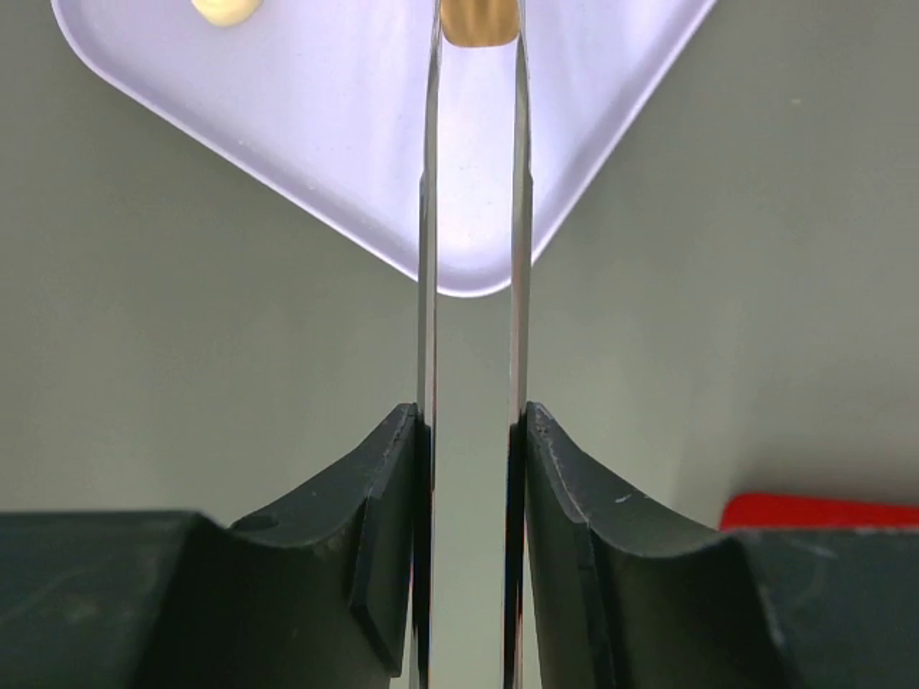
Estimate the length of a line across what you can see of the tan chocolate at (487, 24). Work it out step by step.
Real span: about 2.1 cm
Endpoints: (441, 24), (519, 24)
Span in pixels = 519 - 441 = 78 px
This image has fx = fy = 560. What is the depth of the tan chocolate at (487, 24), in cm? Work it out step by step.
Distance from the camera = focal length * real span / span in pixels = 560 * 2.1 / 78 = 15.1 cm
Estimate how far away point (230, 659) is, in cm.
3.9
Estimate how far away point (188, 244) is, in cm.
25.5
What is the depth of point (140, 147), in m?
0.244
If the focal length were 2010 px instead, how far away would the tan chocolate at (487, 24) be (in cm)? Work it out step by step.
Distance from the camera = focal length * real span / span in pixels = 2010 * 2.1 / 78 = 54.1 cm
